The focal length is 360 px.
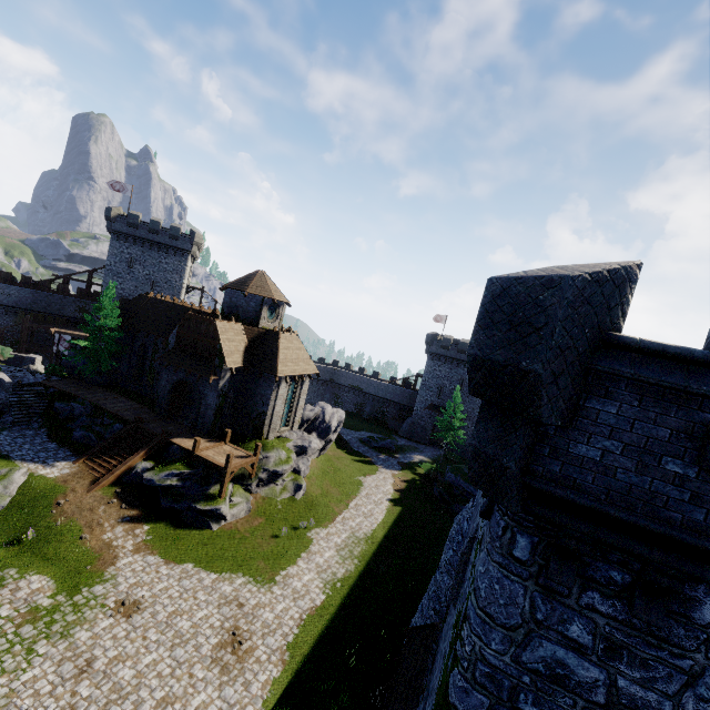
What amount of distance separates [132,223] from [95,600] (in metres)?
46.1

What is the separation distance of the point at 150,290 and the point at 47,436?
2941cm

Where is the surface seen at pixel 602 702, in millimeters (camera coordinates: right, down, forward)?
(3361, 4715, 4812)

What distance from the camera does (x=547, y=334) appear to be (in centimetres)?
420

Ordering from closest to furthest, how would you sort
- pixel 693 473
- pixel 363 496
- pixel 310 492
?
pixel 693 473
pixel 310 492
pixel 363 496

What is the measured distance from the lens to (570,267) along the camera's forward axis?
4.86 metres

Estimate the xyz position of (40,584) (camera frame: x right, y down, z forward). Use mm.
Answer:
(-14798, 10779, 16703)

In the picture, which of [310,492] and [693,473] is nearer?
[693,473]

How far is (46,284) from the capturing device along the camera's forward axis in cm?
4809

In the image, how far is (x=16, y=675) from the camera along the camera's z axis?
42.7ft

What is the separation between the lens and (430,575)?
2445cm

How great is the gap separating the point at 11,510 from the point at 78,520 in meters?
3.32

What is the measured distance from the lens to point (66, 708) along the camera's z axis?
1242 centimetres

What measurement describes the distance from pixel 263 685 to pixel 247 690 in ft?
2.15

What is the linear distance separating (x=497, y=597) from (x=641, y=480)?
273 centimetres

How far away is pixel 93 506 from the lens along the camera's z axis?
21.2 meters

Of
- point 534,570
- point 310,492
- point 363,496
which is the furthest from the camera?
point 363,496

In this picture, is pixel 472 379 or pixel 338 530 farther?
pixel 338 530

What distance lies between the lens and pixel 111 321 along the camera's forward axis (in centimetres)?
3309

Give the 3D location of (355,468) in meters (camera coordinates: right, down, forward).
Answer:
(0.06, 12.54, 39.16)

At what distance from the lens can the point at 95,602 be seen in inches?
649

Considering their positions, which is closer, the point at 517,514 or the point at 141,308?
the point at 517,514

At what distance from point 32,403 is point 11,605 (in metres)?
18.3
